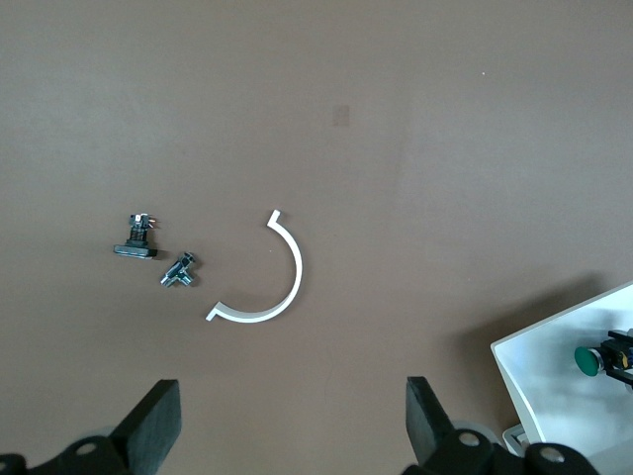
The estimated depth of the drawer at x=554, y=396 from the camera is 0.569 m.
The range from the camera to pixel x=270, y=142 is 0.563 m.
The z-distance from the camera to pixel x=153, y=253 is 0.570 m.
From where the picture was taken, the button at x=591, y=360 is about 0.515 m away.
